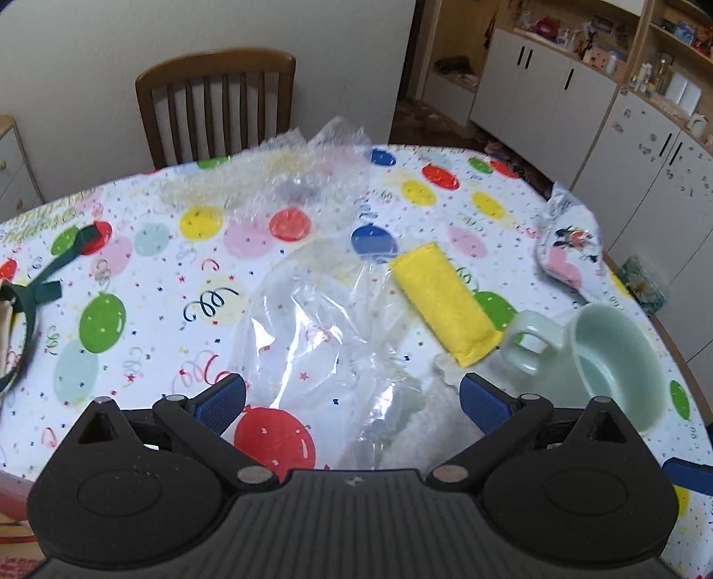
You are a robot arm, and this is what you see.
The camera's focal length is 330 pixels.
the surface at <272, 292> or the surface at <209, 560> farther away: The surface at <272, 292>
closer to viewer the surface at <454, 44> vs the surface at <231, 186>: The surface at <231, 186>
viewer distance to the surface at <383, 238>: 10.6 inches
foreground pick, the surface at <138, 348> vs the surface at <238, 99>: The surface at <138, 348>
